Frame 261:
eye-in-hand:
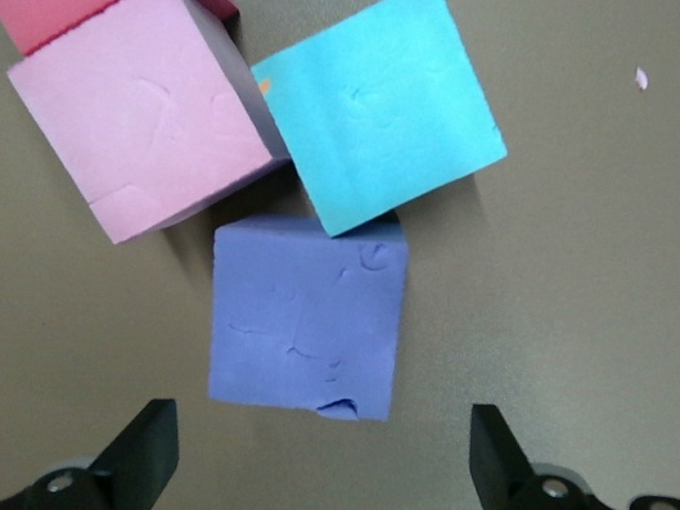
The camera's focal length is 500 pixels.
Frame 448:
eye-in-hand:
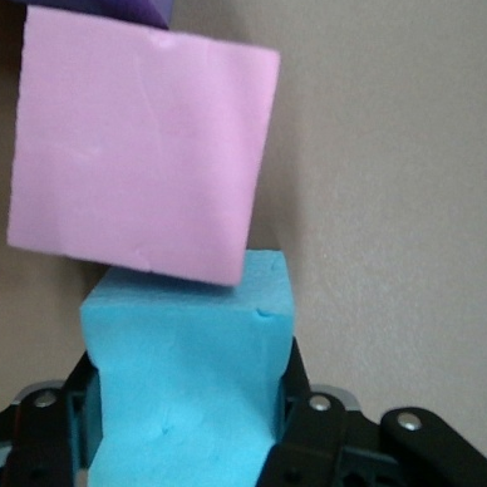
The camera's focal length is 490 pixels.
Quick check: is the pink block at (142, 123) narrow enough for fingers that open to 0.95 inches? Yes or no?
no

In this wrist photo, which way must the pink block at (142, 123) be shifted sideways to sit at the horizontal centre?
right

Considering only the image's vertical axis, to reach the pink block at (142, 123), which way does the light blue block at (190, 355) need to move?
up

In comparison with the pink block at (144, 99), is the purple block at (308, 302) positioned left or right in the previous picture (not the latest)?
right

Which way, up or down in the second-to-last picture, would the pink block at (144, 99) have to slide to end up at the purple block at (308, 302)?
down

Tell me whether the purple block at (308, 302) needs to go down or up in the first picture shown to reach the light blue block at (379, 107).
up

